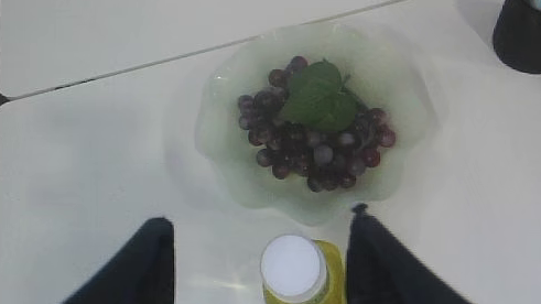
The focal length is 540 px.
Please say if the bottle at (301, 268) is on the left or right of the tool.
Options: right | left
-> right
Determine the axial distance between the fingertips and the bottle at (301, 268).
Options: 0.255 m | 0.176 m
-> 0.176 m
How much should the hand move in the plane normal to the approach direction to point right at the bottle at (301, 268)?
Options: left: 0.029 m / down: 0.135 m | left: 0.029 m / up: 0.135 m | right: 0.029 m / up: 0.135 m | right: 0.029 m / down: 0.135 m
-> right: 0.029 m / down: 0.135 m
